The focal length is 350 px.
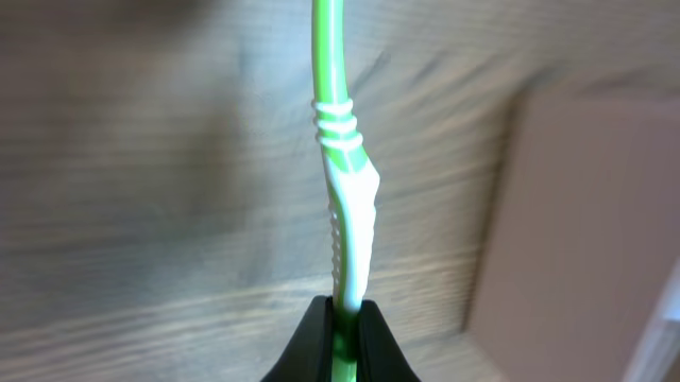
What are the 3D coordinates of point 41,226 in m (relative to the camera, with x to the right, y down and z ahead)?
(-0.125, 0.014, 0.142)

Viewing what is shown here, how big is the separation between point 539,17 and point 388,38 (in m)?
0.095

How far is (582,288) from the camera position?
0.169m

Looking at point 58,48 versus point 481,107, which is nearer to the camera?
point 58,48

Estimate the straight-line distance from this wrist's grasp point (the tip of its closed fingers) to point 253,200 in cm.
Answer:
9.2

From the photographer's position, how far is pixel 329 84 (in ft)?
0.252

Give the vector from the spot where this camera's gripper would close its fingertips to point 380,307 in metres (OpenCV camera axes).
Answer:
(0.027, 0.043, 0.134)

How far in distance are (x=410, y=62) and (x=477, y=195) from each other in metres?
0.100

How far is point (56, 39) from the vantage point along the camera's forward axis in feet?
0.404

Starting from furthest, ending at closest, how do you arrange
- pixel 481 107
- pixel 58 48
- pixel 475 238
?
pixel 475 238 → pixel 481 107 → pixel 58 48

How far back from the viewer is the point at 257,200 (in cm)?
17.2

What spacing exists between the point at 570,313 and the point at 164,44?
0.743 ft

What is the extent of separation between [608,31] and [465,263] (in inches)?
6.78

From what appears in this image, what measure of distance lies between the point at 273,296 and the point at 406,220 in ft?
0.295

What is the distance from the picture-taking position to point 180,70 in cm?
14.0

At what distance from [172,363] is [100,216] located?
0.093 m

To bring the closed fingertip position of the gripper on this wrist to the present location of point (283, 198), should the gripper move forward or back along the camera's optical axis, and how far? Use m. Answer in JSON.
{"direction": "forward", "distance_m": 0.081}

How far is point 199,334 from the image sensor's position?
0.187 m

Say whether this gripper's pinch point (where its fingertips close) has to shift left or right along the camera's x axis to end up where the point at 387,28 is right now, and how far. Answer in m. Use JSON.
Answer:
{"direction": "right", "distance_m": 0.023}

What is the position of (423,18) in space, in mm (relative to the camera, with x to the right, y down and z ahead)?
(40, -86, 169)

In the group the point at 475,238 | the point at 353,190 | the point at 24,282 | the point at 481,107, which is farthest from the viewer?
the point at 475,238

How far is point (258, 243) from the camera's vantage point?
18.0cm

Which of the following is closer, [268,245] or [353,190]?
[353,190]

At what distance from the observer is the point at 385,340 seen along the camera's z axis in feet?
0.224

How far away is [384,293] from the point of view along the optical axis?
0.225m

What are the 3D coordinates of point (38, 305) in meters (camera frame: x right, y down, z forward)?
(-0.135, 0.051, 0.153)

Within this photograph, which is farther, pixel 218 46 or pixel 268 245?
pixel 268 245
